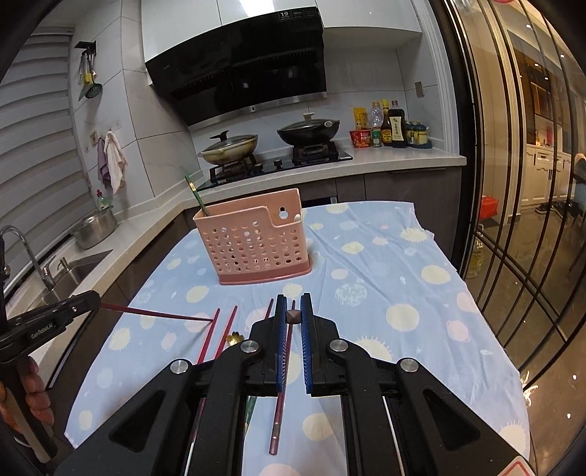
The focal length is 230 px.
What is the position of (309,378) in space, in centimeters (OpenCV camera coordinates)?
(0.5, 4.4, 6.6)

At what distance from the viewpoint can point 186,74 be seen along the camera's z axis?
81.1 cm

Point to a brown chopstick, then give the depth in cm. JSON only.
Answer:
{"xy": [293, 316], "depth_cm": 12.5}

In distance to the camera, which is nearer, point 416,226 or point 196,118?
point 416,226

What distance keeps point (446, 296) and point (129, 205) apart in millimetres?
1303

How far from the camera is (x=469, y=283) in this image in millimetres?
1153

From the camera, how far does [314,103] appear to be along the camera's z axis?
1.206 m

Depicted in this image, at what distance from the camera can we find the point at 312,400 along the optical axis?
216 millimetres

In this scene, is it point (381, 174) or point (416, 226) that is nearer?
point (416, 226)

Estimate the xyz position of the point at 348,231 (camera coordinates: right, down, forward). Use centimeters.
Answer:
(12.7, -3.5, 52.2)

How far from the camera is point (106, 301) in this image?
460 mm

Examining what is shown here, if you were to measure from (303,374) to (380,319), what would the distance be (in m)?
0.132

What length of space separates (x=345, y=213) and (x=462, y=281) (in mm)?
356

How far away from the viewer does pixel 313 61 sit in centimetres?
91.4

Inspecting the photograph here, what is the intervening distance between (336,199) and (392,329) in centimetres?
72.4

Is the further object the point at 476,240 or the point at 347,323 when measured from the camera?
the point at 476,240

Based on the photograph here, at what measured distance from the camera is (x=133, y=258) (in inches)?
23.50

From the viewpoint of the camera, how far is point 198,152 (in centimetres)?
136.3
